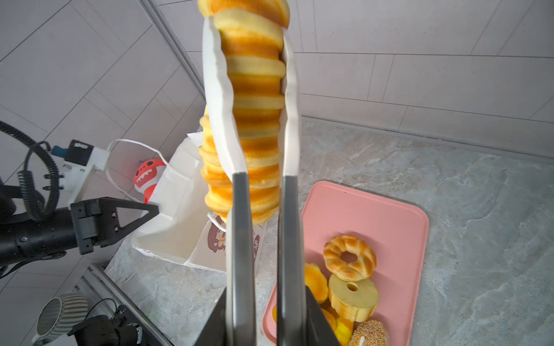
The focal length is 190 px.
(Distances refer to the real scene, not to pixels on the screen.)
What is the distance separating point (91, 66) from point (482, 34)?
0.870 m

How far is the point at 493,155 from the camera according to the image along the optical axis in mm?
454

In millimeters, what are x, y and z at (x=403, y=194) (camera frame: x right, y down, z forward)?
(335, 17, 474)

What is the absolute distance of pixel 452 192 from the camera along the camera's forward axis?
44.6 cm

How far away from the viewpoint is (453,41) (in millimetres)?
358

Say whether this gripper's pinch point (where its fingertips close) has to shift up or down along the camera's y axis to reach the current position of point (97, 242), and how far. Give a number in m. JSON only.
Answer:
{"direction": "down", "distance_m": 0.024}

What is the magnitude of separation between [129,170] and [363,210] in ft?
2.495

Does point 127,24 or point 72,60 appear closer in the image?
point 72,60

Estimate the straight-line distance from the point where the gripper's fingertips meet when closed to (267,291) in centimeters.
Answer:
42.4

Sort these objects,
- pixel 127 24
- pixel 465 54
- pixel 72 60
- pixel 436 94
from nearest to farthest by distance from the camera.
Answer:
pixel 465 54 → pixel 436 94 → pixel 72 60 → pixel 127 24

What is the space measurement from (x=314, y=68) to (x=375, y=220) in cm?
40.4

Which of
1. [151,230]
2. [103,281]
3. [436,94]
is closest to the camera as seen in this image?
[151,230]

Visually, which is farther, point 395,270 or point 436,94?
point 436,94

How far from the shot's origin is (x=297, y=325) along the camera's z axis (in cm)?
6.6

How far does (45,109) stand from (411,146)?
0.941 metres

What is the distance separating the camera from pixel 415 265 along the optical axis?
408mm

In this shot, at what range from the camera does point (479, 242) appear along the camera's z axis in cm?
39.6

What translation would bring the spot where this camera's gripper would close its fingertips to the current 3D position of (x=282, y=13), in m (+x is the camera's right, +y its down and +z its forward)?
(0.010, -0.144, 0.018)

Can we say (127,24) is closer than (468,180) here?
No

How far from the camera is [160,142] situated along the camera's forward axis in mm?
753

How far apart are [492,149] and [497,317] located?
0.344 meters

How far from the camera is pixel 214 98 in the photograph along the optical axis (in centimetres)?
9.6

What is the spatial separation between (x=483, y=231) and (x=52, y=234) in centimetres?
74.5

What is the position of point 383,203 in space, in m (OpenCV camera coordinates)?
(0.286, 0.039, 0.475)

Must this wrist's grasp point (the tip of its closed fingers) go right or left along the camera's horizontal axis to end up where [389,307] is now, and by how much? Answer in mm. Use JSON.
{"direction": "right", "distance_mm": 250}

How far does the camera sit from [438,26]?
351 mm

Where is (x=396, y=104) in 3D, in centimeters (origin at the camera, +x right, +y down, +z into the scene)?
(33.6, -20.0, 50.4)
